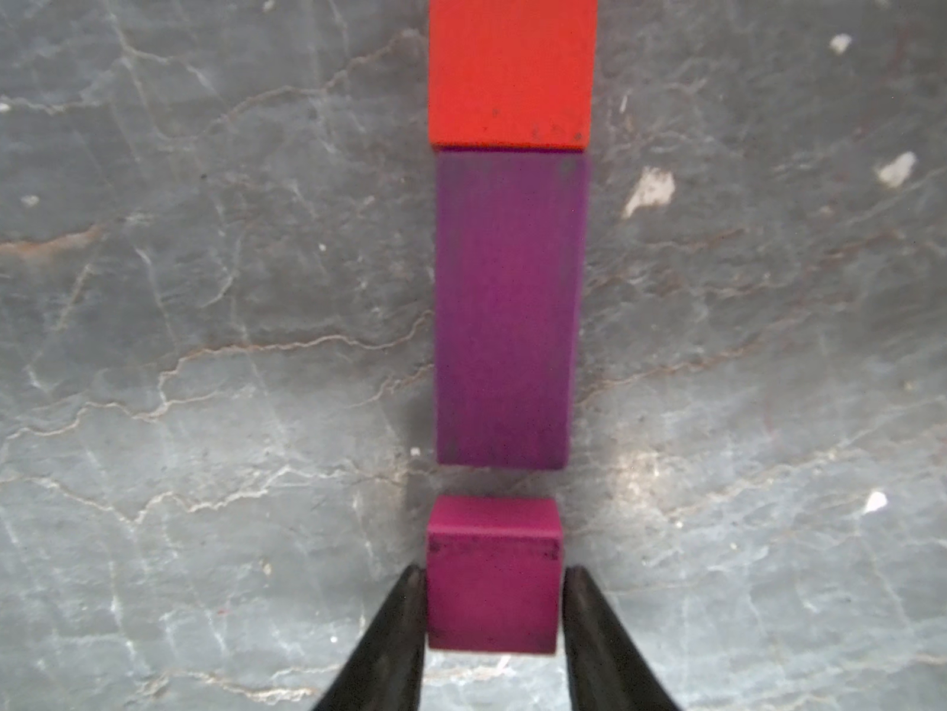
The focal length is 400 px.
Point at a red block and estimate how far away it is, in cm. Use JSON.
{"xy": [511, 50], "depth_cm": 6.9}
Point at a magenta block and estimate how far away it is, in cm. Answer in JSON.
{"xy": [495, 551], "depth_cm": 8.7}
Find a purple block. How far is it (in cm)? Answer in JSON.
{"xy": [511, 198], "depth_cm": 7.4}
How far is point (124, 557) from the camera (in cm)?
10.7
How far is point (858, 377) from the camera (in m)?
0.093
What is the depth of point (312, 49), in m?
0.085
